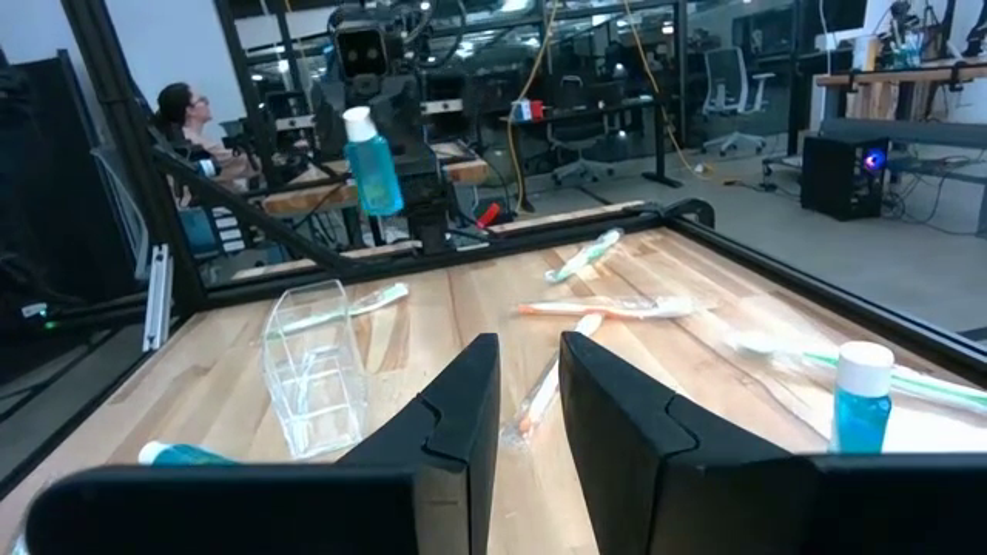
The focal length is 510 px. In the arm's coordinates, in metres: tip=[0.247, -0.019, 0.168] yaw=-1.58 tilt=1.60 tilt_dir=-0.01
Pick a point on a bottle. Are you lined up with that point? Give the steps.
Bottle: pixel (861, 403)
Where the gripper would land if lowered straight down: below the picture
Offset right in the picture ≈ 0.155 m
Offset up in the picture ≈ 0.117 m
Picture right, in the arm's axes = (cos(yaw), sin(yaw)) = (cos(-1.58), sin(-1.58)) = (-0.009, -1.000)
Picture up, in the arm's axes = (-sin(yaw), cos(yaw)) = (1.000, -0.009)
Move = offset right × picture right + offset up × picture up = 0.155 × (-0.009, -1.000) + 0.117 × (1.000, -0.009) = (0.116, -0.156) m
Target = tip + move = (0.247, -0.019) + (0.116, -0.156) = (0.363, -0.175) m
Length of the move = √(0.116² + (-0.156)²) = 0.194 m
Lined up (within 0.02 m)? 0.194 ≥ 0.02, so no
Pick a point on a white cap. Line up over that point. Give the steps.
White cap: pixel (865, 364)
Where the gripper would land if lowered straight down: below the picture
Offset right in the picture ≈ 0.158 m
Offset up in the picture ≈ 0.119 m
Picture right, in the arm's axes = (cos(yaw), sin(yaw)) = (cos(-1.58), sin(-1.58)) = (-0.009, -1.000)
Picture up, in the arm's axes = (-sin(yaw), cos(yaw)) = (1.000, -0.009)
Move = offset right × picture right + offset up × picture up = 0.158 × (-0.009, -1.000) + 0.119 × (1.000, -0.009) = (0.118, -0.159) m
Target = tip + move = (0.247, -0.019) + (0.118, -0.159) = (0.365, -0.178) m
Length of the move = √(0.118² + (-0.159)²) = 0.198 m
Lined up to begin with (within 0.02 m)? 0.198 ≥ 0.02, so no
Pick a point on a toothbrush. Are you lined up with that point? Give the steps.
Toothbrush: pixel (916, 384)
Where the gripper would land if lowered straight down: below the picture
Offset right in the picture ≈ 0.260 m
Offset up in the picture ≈ 0.209 m
Picture right, in the arm's axes = (cos(yaw), sin(yaw)) = (cos(-1.58), sin(-1.58)) = (-0.009, -1.000)
Picture up, in the arm's axes = (-sin(yaw), cos(yaw)) = (1.000, -0.009)
Move = offset right × picture right + offset up × picture up = 0.260 × (-0.009, -1.000) + 0.209 × (1.000, -0.009) = (0.207, -0.262) m
Target = tip + move = (0.247, -0.019) + (0.207, -0.262) = (0.454, -0.281) m
Length of the move = √(0.207² + (-0.262)²) = 0.334 m
Lined up (within 0.02 m)? 0.334 ≥ 0.02, so no
